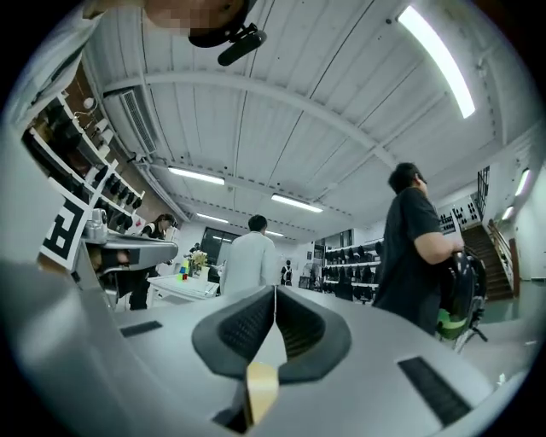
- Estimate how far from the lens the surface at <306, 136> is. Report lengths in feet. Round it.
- Relative to the camera, the surface at <306, 136> sits at a depth of 5 ft.
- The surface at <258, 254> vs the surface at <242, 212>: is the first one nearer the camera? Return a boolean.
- true
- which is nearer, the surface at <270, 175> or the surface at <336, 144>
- Looking at the surface at <270, 175> and the surface at <336, 144>, the camera sits closer to the surface at <336, 144>.
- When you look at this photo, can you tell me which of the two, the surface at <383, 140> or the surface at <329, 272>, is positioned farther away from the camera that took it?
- As for the surface at <383, 140> and the surface at <329, 272>, the farther away is the surface at <329, 272>.
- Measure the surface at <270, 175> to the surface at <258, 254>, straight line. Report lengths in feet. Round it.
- In the real scene, the surface at <270, 175> and the surface at <258, 254> are separated by 6 ft, point to point.
